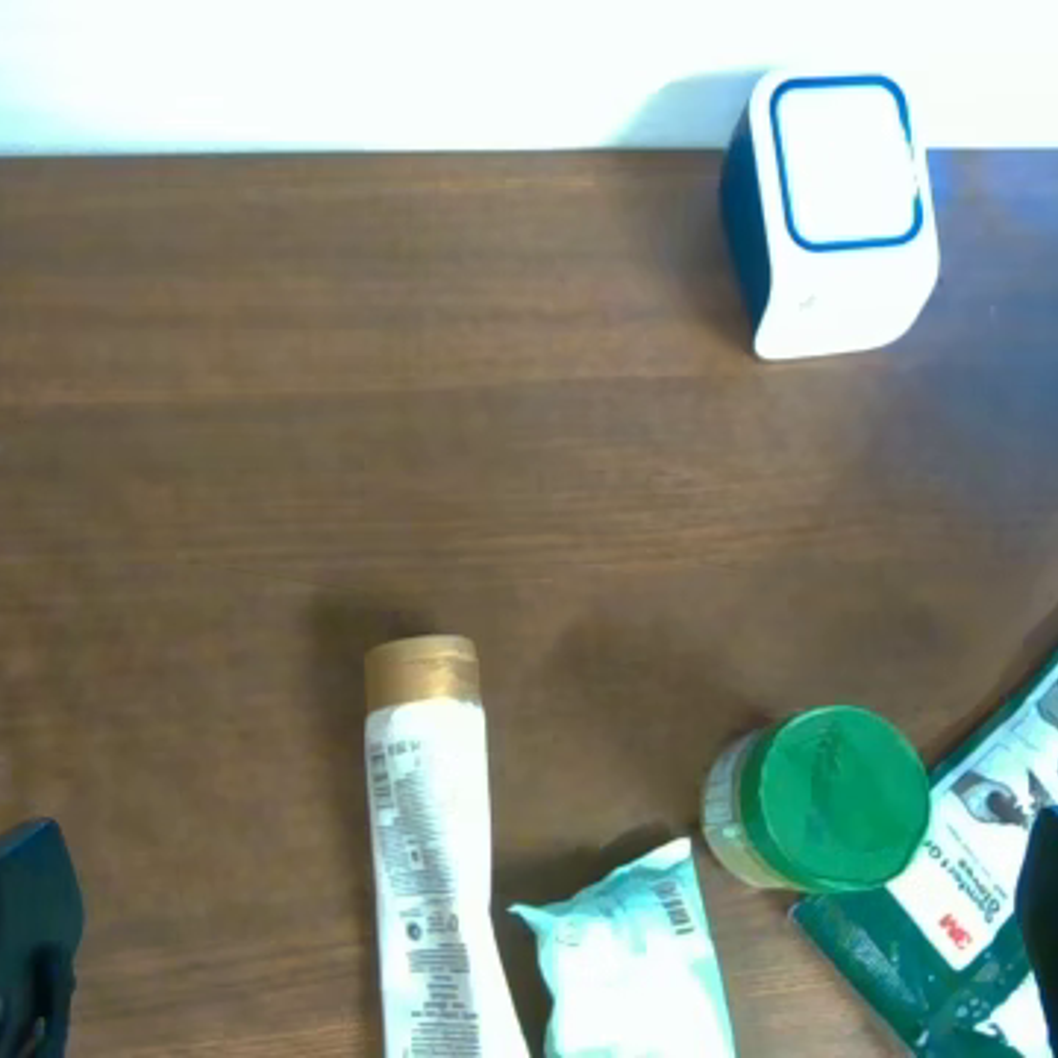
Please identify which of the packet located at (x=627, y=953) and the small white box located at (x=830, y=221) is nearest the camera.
The packet
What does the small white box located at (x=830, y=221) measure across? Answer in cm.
Around 10.4 centimeters
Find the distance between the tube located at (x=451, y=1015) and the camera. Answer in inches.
Around 13.8 inches
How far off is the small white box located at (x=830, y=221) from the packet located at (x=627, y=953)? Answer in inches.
Around 13.5 inches
